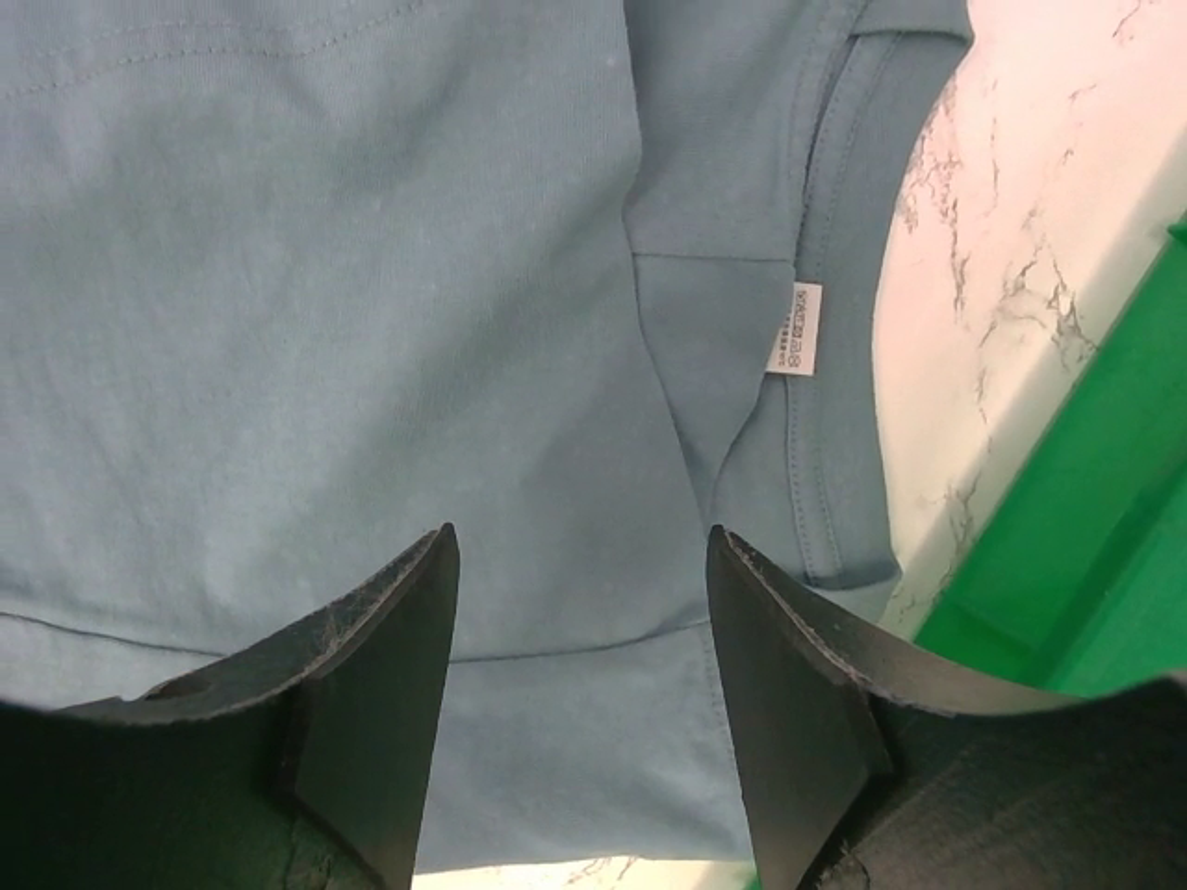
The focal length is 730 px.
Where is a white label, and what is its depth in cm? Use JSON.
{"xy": [792, 356], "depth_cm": 20.6}
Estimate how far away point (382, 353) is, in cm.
18.6
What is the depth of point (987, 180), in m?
0.205
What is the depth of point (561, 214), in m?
0.187
